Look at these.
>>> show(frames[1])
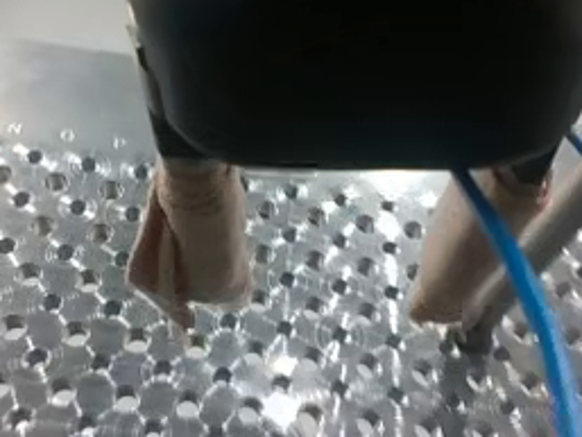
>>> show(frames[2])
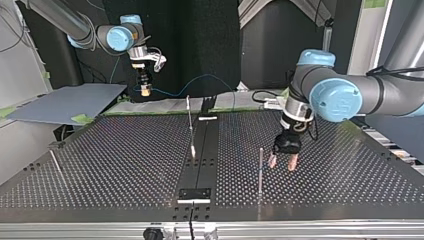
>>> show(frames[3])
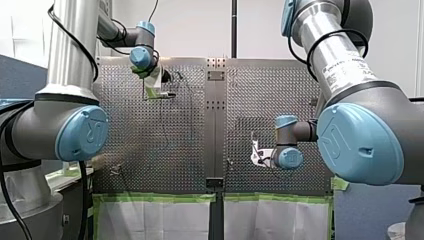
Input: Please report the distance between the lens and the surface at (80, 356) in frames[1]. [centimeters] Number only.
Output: 22.6
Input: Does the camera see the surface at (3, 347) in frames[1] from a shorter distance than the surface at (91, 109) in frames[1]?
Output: Yes.
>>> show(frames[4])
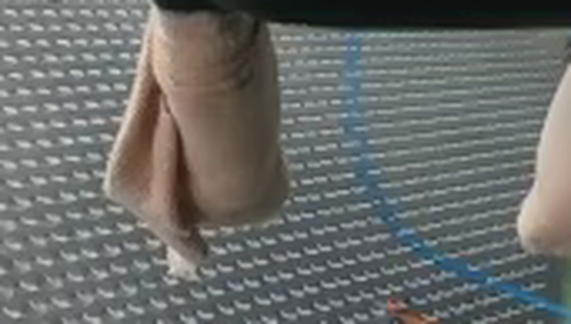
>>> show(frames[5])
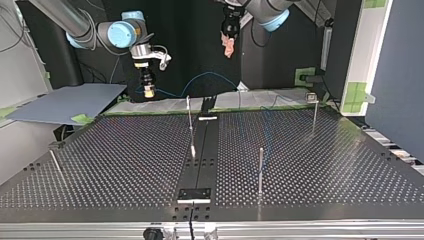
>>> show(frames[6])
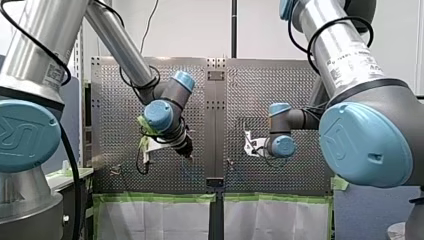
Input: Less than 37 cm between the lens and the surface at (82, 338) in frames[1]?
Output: Yes.
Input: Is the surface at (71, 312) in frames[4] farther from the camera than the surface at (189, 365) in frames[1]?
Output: Yes.
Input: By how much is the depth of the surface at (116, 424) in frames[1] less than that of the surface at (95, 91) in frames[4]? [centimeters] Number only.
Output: 48.9
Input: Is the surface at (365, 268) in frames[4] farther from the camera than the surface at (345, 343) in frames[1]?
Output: Yes.
